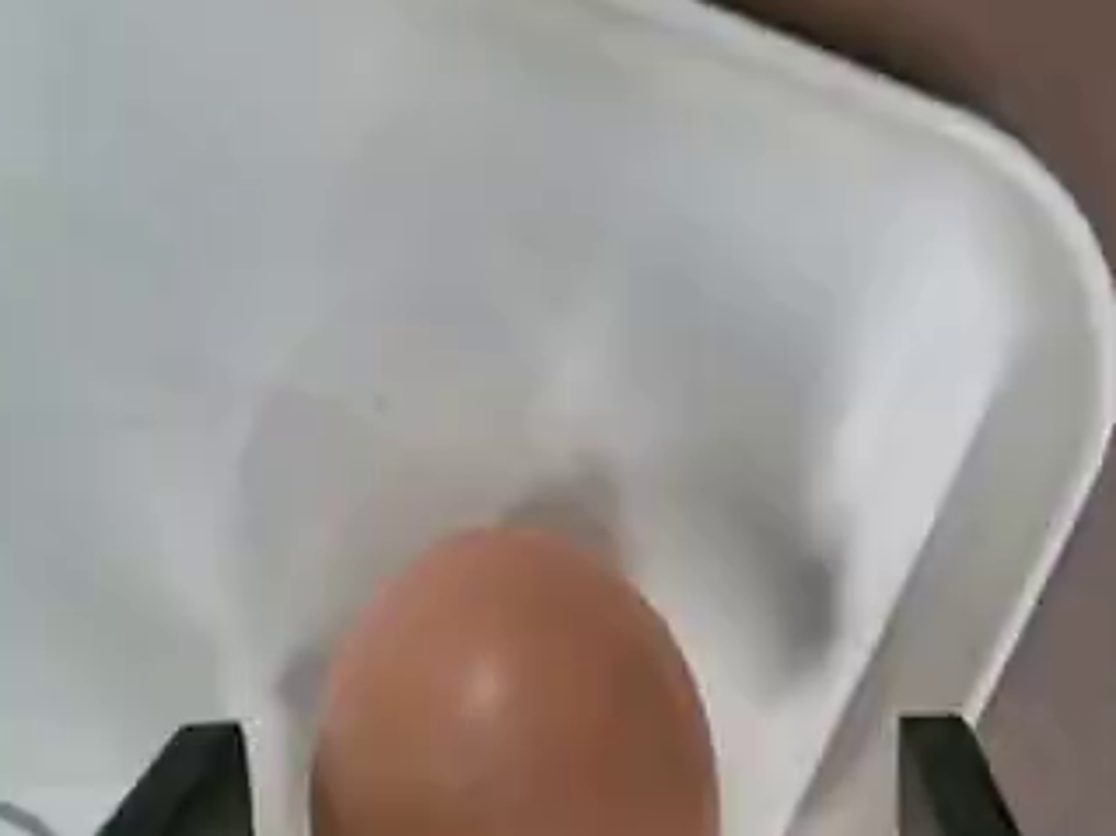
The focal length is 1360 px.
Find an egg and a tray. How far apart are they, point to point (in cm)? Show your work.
Egg: pixel (509, 757), depth ≈ 13.1 cm
Tray: pixel (99, 215), depth ≈ 14.5 cm
Offset across the image ≈ 7.0 cm
Depth offset = 14.5 - 13.1 = 1.4 cm
Straight-line distance = sqrt(offset across the image^2 + depth offset^2) = sqrt(7.0^2 + 1.4^2) = 7.1 cm
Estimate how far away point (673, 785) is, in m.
0.14
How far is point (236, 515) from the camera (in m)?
0.15
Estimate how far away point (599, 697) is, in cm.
13.5
